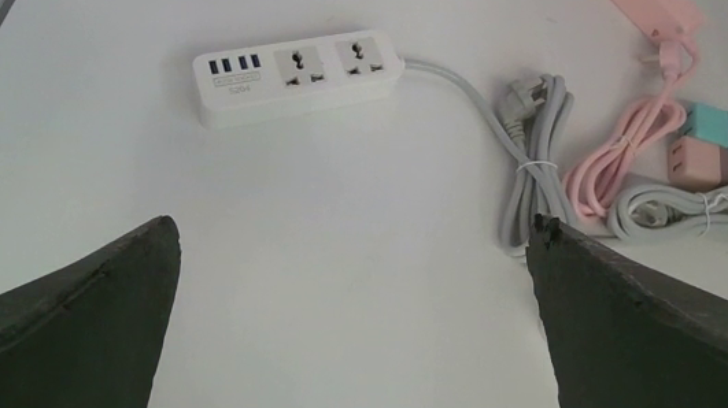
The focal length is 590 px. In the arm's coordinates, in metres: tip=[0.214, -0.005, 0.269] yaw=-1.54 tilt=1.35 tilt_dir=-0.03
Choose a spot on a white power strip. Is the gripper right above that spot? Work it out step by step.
White power strip: pixel (265, 82)
Going straight down, the gripper lands at: (267, 361)
Error right in the picture ~ -0.015 m
Error up in the picture ~ 0.192 m
Picture right, in the arm's axes = (cos(yaw), sin(yaw)) = (cos(-1.54), sin(-1.54)) = (0.031, -1.000)
Picture up, in the arm's axes = (-sin(yaw), cos(yaw)) = (1.000, 0.031)
Move = error right * picture right + error up * picture up = -0.015 * (0.031, -1.000) + 0.192 * (1.000, 0.031) = (0.192, 0.021) m
Target = tip + move = (0.214, -0.005) + (0.192, 0.021) = (0.406, 0.016) m
Distance to move = sqrt(0.192**2 + 0.021**2) = 0.193 m
Lined up (within 0.02 m)? 0.193 >= 0.02, so no
